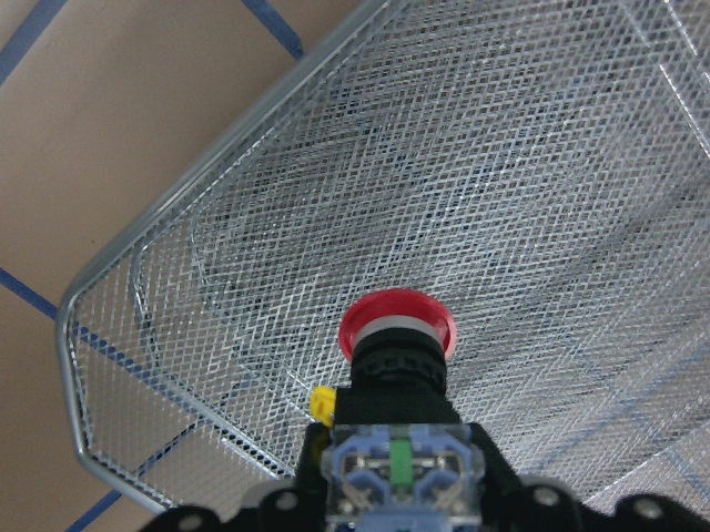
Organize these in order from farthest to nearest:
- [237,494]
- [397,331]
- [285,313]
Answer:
[237,494], [285,313], [397,331]

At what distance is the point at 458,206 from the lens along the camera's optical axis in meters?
0.26

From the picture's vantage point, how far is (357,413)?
0.490ft

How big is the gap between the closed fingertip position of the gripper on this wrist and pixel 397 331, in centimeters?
4.7

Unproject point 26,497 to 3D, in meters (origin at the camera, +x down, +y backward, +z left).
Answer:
(0.187, -0.415, 0.268)

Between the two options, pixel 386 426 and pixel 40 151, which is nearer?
pixel 386 426

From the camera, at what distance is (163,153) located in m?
0.31

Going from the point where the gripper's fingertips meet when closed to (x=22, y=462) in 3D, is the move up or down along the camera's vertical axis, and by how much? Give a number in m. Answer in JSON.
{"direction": "down", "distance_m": 0.096}

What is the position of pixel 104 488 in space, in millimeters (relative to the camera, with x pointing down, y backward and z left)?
(180, -416, 204)

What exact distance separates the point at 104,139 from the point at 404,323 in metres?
0.22

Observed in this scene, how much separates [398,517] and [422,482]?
10 millimetres

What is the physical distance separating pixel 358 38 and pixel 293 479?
5.50 inches

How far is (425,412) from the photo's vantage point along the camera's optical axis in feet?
0.49

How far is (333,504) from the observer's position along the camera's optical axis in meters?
0.12

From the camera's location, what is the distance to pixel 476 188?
0.830 feet

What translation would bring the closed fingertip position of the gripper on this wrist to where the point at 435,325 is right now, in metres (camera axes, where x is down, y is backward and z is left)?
(-0.034, -0.049, -0.020)

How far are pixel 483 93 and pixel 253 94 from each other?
13.4 cm

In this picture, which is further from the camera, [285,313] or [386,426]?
[285,313]

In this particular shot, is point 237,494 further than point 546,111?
Yes

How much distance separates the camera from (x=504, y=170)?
0.25 m

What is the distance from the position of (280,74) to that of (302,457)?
0.744ft

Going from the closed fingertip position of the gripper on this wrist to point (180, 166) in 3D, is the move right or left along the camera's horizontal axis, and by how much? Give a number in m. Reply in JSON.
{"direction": "left", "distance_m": 0.120}

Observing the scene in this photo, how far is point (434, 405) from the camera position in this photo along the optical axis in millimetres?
155

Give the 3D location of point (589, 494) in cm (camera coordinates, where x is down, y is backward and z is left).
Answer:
(15.3, -34.2, -15.5)

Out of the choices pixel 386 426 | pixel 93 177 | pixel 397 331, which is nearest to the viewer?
pixel 386 426

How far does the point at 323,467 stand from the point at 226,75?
23.9cm

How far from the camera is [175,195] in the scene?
184 mm
